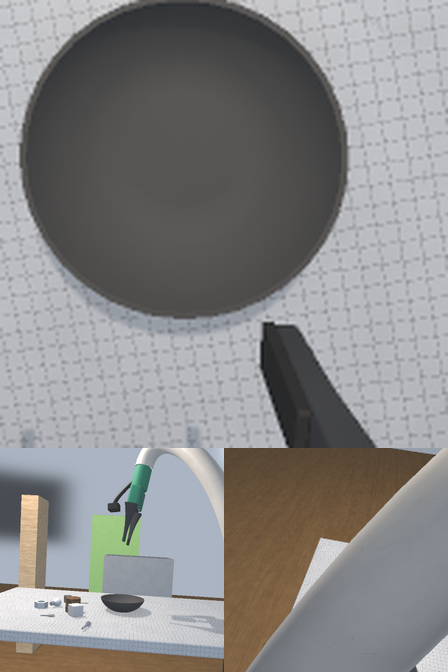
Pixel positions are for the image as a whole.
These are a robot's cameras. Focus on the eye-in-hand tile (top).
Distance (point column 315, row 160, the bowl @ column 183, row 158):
0.067 m
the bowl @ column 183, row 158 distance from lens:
0.342 m
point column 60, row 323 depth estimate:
0.368 m
